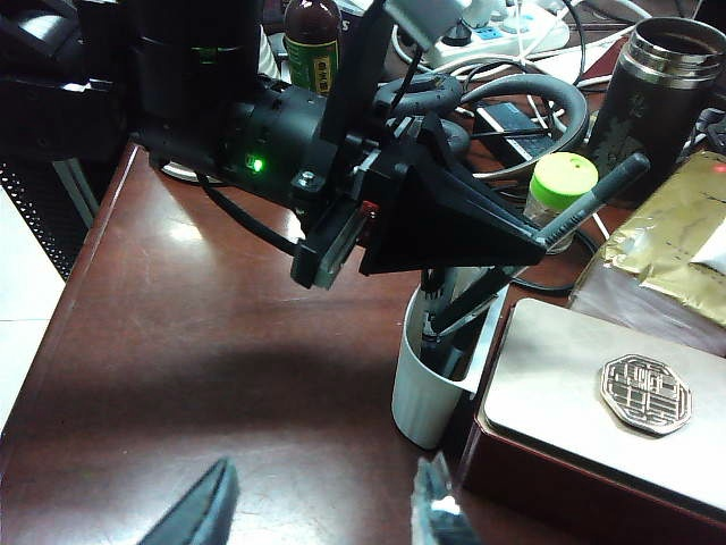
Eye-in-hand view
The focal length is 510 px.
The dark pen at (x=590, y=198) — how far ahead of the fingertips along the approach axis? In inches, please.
6.0 in along the approach axis.
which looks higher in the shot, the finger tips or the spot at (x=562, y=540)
The finger tips are higher in the shot.
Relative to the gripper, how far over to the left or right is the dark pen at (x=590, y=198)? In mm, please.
104 mm to the right, roughly.
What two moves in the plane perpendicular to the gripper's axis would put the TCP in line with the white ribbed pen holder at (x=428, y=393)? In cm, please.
It's 3.9 cm to the right and 13.2 cm down in the gripper's frame.
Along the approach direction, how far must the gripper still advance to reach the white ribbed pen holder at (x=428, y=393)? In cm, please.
15.4 cm in the pointing direction.
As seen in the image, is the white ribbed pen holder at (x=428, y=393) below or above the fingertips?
In the image, the white ribbed pen holder at (x=428, y=393) is above the fingertips.
